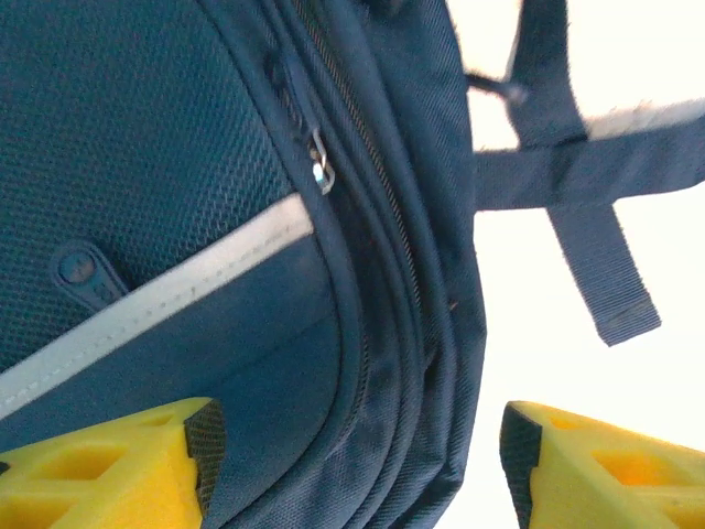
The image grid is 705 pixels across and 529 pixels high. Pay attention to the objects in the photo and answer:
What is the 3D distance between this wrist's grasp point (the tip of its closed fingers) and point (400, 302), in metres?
0.037

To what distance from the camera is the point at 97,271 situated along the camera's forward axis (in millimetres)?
102

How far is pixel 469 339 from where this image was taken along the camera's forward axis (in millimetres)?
129

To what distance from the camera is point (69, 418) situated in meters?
0.103

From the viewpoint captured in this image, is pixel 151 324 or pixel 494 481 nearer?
pixel 151 324

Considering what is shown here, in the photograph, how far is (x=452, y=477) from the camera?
0.129 metres

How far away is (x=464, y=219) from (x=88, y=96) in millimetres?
104

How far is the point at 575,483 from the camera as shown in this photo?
6.3 cm

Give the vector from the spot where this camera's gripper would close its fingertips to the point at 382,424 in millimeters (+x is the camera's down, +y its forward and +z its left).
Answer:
(11, 29, -7)

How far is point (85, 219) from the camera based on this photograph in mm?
103

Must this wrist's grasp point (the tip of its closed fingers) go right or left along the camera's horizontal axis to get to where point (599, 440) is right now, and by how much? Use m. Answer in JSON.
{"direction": "right", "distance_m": 0.040}

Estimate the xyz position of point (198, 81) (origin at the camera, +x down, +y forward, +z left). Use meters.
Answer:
(-0.044, 0.102, 0.037)

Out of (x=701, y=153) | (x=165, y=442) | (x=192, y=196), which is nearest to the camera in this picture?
(x=165, y=442)

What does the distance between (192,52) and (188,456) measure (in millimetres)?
90

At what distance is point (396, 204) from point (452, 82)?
4.3cm

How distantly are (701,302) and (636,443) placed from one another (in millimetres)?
138

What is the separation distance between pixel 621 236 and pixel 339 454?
138mm

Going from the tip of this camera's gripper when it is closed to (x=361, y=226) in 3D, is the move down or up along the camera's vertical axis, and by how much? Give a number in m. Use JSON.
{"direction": "up", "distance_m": 0.045}

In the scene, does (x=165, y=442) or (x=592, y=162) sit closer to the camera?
(x=165, y=442)

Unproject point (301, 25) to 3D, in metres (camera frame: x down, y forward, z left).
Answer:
(-0.066, 0.118, 0.014)

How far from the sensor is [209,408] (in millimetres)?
88

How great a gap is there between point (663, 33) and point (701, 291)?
0.102m

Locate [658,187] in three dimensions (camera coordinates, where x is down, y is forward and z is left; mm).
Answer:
(-29, 161, -116)

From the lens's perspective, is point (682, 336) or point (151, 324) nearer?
point (151, 324)

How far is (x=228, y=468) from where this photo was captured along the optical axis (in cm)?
11.0

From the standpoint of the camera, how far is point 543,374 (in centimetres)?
17.7

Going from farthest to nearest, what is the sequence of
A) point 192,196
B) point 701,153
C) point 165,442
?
point 701,153, point 192,196, point 165,442
